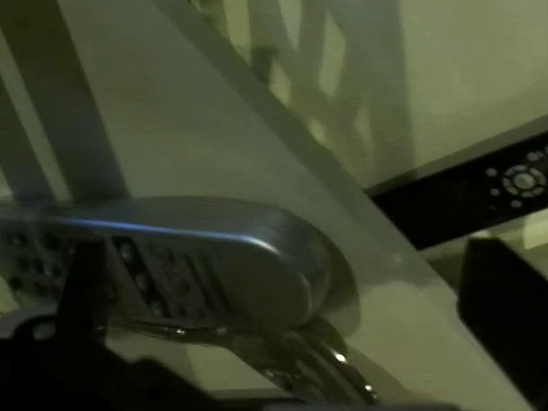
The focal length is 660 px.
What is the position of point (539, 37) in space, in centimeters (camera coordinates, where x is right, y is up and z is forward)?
(16.8, 10.9, 45.8)

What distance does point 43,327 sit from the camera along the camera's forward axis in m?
0.111

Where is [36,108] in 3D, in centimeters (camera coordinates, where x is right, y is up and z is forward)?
(-8.5, 3.5, 22.6)

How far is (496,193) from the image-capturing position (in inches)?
20.30

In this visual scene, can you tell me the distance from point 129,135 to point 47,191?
60 mm

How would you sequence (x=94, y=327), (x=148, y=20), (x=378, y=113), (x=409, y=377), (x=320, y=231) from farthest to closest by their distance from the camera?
(x=378, y=113) → (x=409, y=377) → (x=320, y=231) → (x=148, y=20) → (x=94, y=327)

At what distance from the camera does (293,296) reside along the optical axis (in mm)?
188

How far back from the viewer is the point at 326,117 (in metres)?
0.565

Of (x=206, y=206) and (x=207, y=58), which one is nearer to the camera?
(x=207, y=58)

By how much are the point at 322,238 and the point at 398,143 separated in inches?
14.29

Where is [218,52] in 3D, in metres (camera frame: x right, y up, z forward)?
(-0.016, 0.043, 0.184)

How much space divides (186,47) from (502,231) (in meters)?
0.433

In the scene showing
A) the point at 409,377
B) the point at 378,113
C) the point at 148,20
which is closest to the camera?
the point at 148,20

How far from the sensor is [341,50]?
1.714 ft

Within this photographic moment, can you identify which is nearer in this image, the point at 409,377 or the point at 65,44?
the point at 65,44

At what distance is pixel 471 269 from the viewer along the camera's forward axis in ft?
0.547

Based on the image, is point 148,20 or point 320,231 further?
point 320,231

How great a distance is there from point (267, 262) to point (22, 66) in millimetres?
109

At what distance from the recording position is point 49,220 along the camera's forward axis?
0.231 meters

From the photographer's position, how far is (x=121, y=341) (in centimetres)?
29.6

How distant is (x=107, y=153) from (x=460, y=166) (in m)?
0.352

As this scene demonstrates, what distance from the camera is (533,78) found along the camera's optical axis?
1.566ft

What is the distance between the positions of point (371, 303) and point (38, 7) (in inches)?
5.45
